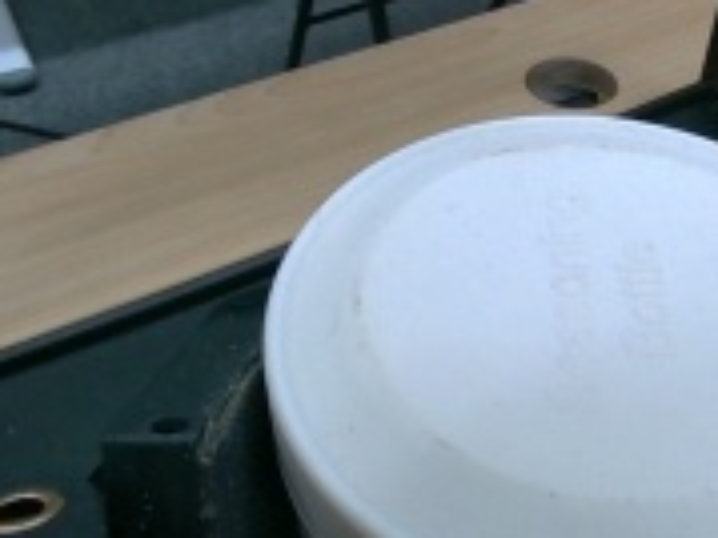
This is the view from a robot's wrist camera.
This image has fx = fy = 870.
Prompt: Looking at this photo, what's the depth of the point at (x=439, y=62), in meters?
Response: About 0.482 meters

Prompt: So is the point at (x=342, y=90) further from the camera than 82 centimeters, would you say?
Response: No

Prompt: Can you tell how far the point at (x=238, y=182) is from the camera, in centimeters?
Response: About 41.4 centimeters

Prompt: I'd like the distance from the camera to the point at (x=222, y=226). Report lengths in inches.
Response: About 15.4 inches

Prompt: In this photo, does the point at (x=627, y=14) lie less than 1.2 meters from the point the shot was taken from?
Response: Yes

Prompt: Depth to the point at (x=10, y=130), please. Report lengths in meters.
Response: About 1.580 meters

